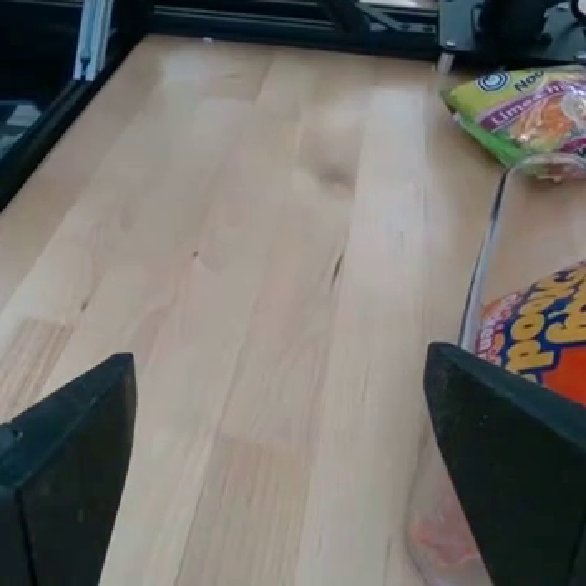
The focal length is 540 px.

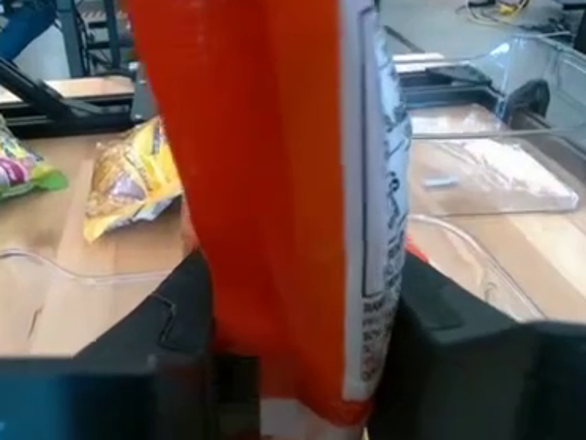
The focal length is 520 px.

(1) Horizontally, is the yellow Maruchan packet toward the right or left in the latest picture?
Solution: left
